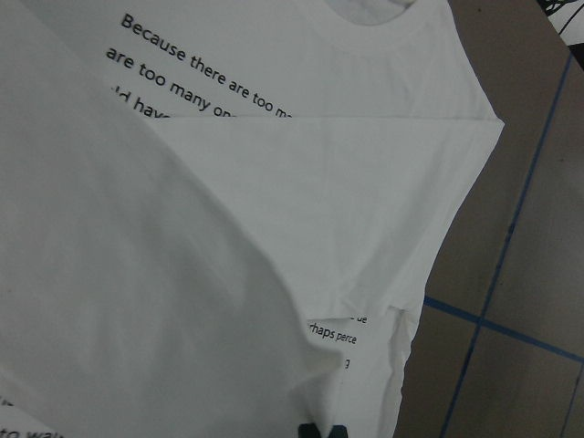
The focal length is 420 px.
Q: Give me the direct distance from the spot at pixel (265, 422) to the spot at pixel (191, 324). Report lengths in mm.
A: Just about 78 millimeters.
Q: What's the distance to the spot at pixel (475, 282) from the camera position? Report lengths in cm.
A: Looks like 54.6 centimeters.
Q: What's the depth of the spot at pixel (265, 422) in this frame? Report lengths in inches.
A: 8.0 inches from the camera.
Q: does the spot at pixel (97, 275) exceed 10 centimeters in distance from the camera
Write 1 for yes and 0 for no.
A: 1
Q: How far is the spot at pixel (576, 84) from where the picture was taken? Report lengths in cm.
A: Close to 63.0 centimeters.
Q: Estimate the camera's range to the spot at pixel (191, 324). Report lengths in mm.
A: The camera is 255 millimeters from the spot at pixel (191, 324).
